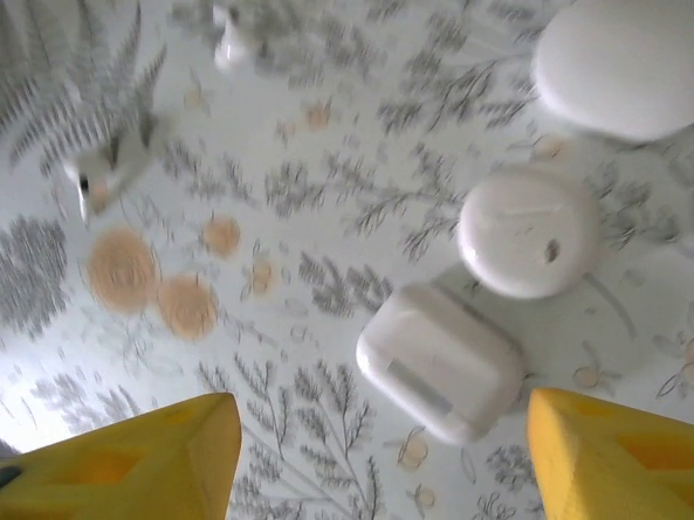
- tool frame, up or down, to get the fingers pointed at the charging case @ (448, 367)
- down
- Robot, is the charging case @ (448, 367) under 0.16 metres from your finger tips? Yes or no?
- yes
